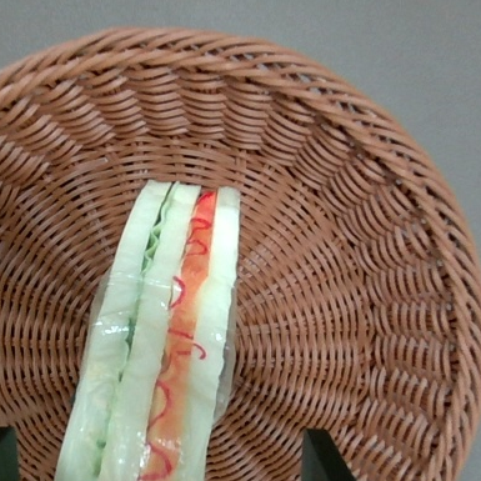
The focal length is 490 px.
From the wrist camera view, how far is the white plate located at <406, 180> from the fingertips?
not in frame
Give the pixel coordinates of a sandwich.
<158, 375>
